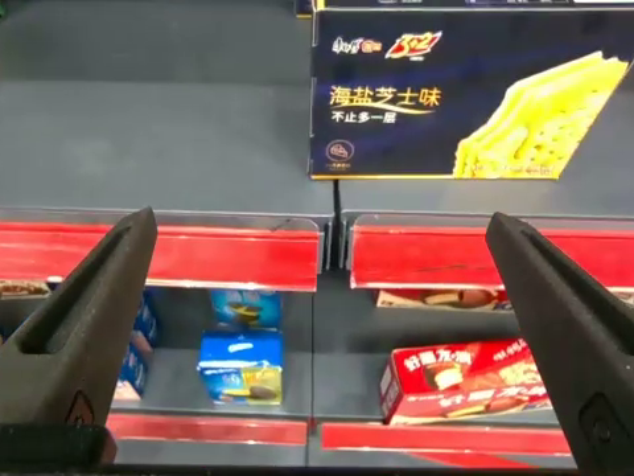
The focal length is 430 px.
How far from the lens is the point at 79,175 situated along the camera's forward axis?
0.274 m

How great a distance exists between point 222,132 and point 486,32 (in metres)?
0.178

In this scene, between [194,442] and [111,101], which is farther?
[194,442]

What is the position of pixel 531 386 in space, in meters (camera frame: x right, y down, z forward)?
(0.247, 0.172, 0.510)

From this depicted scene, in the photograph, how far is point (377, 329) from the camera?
648 millimetres

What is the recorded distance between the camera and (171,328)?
636mm

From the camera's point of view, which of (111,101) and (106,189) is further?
(111,101)

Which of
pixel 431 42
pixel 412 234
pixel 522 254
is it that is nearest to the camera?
pixel 522 254

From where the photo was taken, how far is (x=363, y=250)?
0.845 feet

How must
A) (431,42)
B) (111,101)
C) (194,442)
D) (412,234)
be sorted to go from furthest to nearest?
1. (194,442)
2. (111,101)
3. (412,234)
4. (431,42)

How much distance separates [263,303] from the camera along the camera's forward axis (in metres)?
0.592

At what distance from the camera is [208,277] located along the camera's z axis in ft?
0.868

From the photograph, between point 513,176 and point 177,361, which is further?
point 177,361

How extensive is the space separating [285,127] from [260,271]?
0.110 metres

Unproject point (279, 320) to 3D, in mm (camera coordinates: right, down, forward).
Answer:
(-56, 120, 625)

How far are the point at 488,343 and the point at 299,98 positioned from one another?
0.373m

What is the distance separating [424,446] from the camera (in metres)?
0.584

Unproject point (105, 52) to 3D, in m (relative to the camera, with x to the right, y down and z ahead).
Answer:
(-0.189, -0.166, 0.372)

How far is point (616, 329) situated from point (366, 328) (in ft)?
1.884

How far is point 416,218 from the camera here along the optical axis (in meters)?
0.253

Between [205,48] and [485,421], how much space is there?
0.552 metres

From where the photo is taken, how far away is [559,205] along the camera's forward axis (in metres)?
0.263

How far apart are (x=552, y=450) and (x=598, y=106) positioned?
1.696 feet
